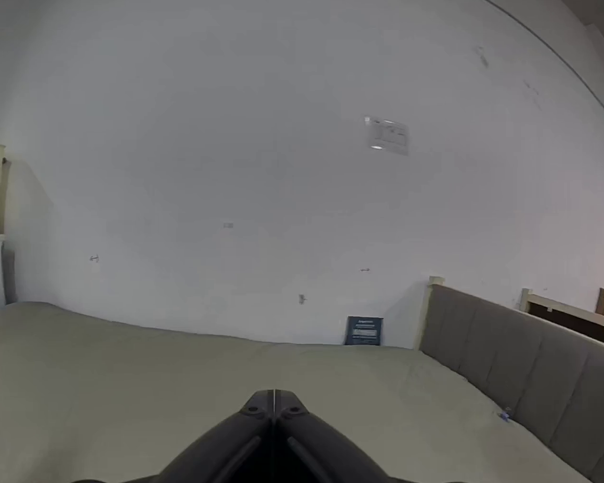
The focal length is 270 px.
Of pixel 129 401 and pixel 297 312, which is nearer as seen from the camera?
pixel 129 401

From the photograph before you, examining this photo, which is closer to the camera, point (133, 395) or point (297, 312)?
point (133, 395)

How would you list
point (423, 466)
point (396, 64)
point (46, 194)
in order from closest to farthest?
point (423, 466) → point (46, 194) → point (396, 64)

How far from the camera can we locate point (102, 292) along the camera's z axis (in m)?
1.001

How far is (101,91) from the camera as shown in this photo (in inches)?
37.97

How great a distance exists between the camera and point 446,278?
125.4cm

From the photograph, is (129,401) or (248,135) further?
(248,135)

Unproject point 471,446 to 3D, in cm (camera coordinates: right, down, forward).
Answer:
(42.1, 46.1, 43.6)

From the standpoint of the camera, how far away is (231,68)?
42.05 inches

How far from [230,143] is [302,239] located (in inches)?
20.19

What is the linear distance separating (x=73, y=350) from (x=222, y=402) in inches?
21.97

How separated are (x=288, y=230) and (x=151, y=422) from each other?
86.2 centimetres

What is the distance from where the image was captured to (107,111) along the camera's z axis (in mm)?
979

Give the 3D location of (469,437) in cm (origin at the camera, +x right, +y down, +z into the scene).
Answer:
(43.1, 45.9, 46.4)

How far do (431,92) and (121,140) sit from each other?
1.551m

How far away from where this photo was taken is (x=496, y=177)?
1303 mm

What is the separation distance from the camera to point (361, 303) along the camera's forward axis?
1.186 metres

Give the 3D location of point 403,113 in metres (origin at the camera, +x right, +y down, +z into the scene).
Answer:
(0.503, -0.639, 1.205)

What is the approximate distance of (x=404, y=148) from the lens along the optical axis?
47.54 inches

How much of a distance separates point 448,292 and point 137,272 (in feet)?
4.375

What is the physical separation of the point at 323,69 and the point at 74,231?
1.394 metres

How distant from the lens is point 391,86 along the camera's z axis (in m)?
1.194

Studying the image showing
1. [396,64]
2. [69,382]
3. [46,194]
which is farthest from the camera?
[396,64]
